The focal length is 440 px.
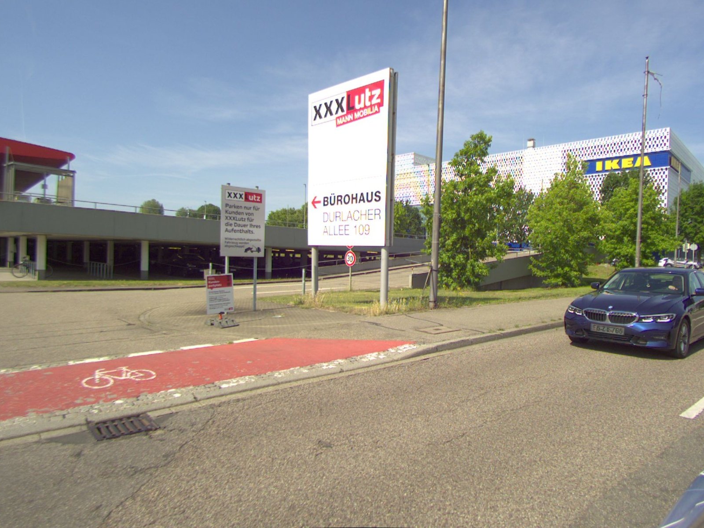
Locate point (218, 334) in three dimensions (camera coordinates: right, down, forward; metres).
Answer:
(-2.58, 1.32, 8.57)

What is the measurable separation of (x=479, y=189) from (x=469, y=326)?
10.4 m

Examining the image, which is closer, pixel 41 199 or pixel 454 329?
pixel 454 329

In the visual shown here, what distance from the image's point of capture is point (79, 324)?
9605 mm

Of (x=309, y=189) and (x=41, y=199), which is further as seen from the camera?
(x=41, y=199)

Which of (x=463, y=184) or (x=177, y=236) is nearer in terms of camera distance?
(x=463, y=184)

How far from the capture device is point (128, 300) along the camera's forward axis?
48.7ft

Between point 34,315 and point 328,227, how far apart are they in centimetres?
746

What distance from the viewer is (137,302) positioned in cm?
1415

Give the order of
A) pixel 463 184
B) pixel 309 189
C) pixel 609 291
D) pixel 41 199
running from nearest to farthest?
pixel 609 291
pixel 309 189
pixel 463 184
pixel 41 199

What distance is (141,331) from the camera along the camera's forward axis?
8.96 m

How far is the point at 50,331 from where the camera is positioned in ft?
28.1

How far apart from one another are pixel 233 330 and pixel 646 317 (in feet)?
24.6

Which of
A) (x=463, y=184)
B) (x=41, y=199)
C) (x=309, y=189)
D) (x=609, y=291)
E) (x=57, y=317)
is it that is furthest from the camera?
(x=41, y=199)

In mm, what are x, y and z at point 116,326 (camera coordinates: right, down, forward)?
(-4994, 1267, 9431)

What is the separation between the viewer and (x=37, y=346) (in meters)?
7.34

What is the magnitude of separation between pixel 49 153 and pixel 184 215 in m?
19.4

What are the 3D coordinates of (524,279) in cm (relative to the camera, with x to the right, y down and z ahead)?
(1198, 103, 2997)

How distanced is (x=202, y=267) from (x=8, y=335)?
2068 centimetres

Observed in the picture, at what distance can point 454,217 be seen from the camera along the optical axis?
59.4 feet

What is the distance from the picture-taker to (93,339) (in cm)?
812

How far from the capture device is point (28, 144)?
3448cm

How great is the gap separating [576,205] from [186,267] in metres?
24.5
